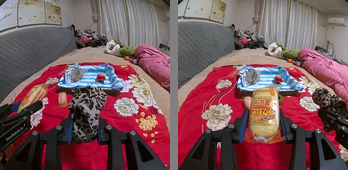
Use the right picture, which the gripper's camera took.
200 millimeters: is the red toy seen at (277, 79) farther than that from the camera?
A. No
B. Yes
B

Depth estimate for the spot at (266, 27), please.
A. 4241 millimeters
B. 8360 millimeters
C. 2151 millimeters
C

need distance the blue striped cloth seen at (269, 77) to the shallow tray seen at (289, 93)
A. 304 millimeters
B. 201 millimeters
C. 132 millimeters
D. 87 millimeters
B

Need depth of the shallow tray seen at (289, 93) from the camera.
A. 397 millimeters
B. 701 millimeters
A

